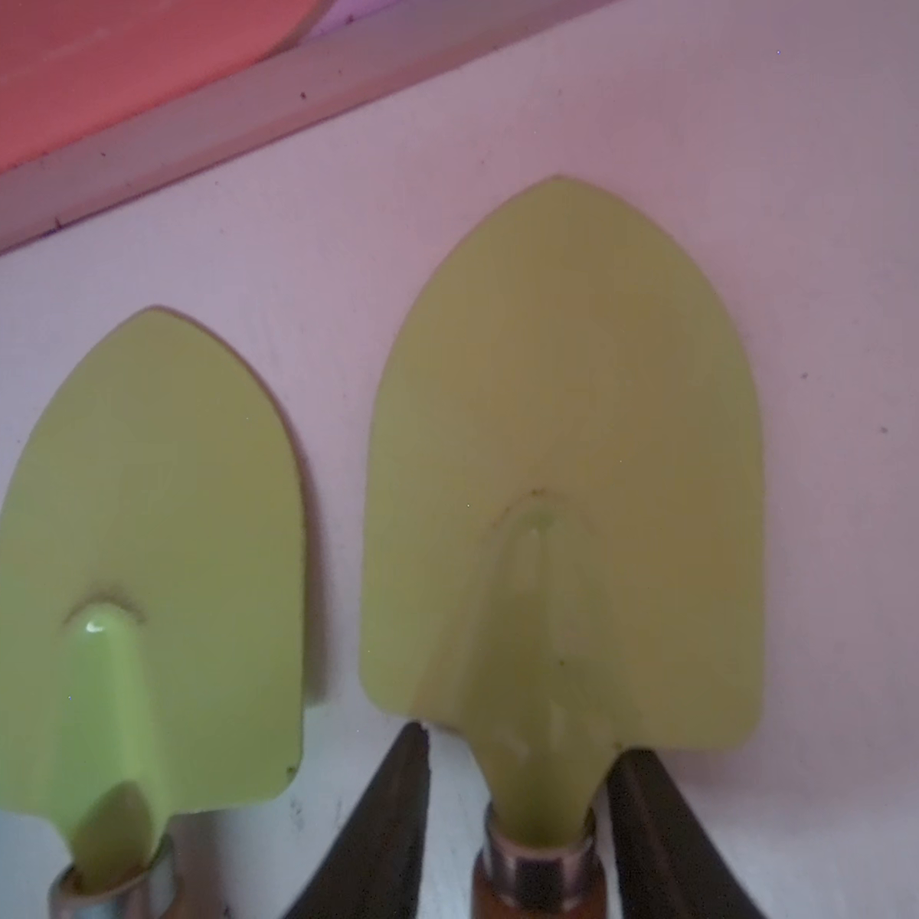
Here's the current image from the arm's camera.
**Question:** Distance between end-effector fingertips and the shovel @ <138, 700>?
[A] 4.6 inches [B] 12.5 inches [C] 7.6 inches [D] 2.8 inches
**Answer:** D

